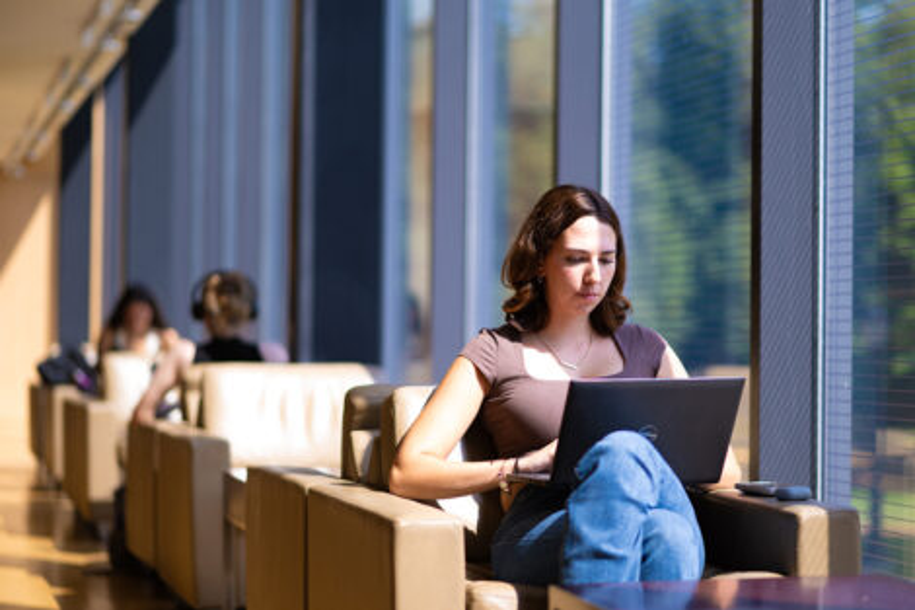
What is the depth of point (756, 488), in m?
2.57
